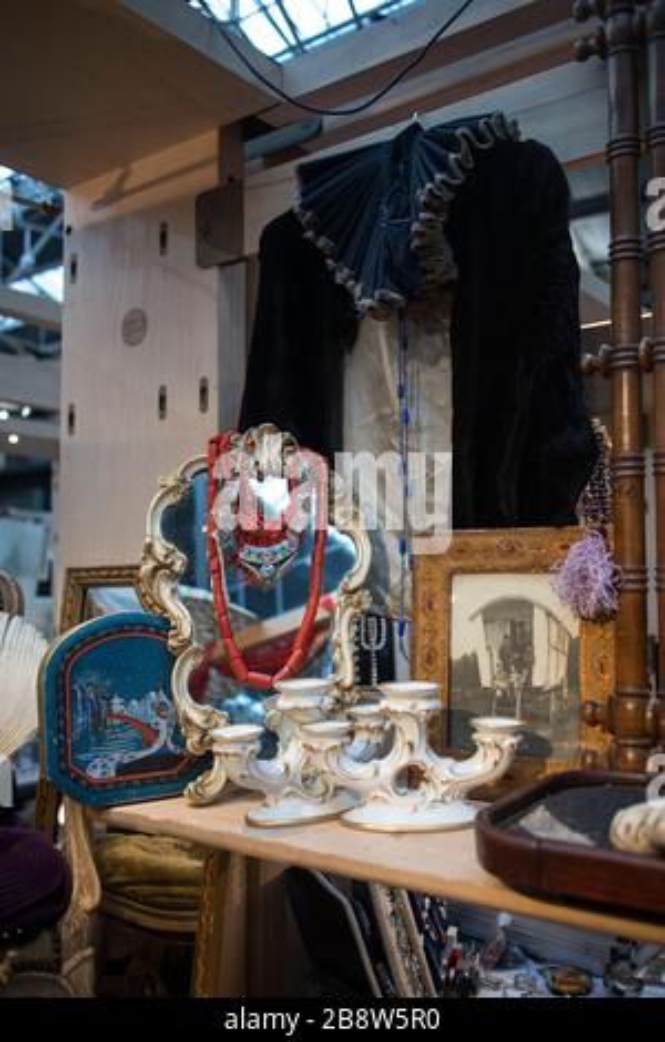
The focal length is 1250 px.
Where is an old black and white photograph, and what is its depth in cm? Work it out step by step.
Position in the image: (515, 661)
Edge pixels: (488, 575), (546, 757)
Span in pixels = √((546 − 488)² + (757 − 575)²) = 191 px
Physical span ≈ 23.6 cm
Depth = focal length × physical span / span in pixels = 1250 × 23.6 / 191 = 154.5 cm
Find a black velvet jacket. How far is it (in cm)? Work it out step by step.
Position in the image: (488, 342)
Edge pixels: (258, 302), (581, 378)
Span in pixels = √((581 − 258)² + (378 − 302)²) = 332 px
Physical span ≈ 45.9 cm
Depth = focal length × physical span / span in pixels = 1250 × 45.9 / 332 = 172.8 cm
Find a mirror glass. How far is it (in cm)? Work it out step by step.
Position in the image: (253, 599)
Edge pixels: (251, 482), (260, 721)
Span in pixels = √((260 − 251)² + (721 − 482)²) = 239 px
Physical span ≈ 31.7 cm
Depth = focal length × physical span / span in pixels = 1250 × 31.7 / 239 = 165.8 cm
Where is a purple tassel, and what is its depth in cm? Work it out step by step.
Position in the image: (588, 579)
Edge pixels: (586, 535), (595, 621)
Span in pixels = √((595 − 586)² + (621 − 535)²) = 86 px
Physical span ≈ 10.2 cm
Depth = focal length × physical span / span in pixels = 1250 × 10.2 / 86 = 148.3 cm
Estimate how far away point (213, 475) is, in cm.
167.3
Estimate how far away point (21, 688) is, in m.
1.580
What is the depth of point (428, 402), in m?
1.836
